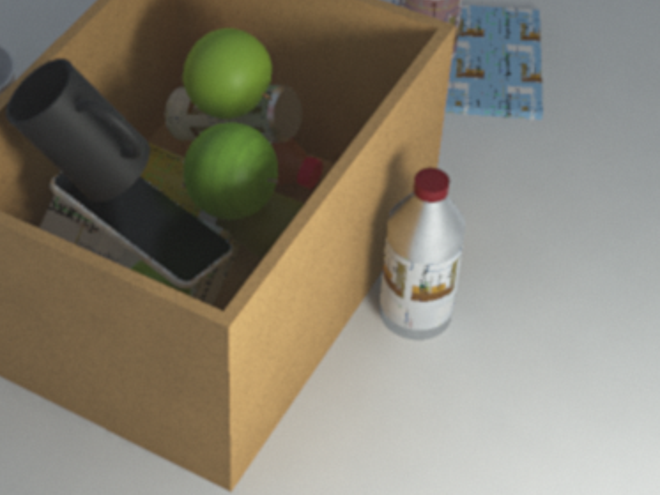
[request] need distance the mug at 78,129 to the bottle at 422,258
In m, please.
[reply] approximately 0.3 m
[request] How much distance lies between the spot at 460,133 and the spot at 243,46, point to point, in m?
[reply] approximately 0.3 m
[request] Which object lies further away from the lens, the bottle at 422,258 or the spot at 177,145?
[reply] the spot at 177,145
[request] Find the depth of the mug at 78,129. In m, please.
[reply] approximately 1.2 m
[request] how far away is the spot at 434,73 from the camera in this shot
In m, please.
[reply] approximately 1.4 m
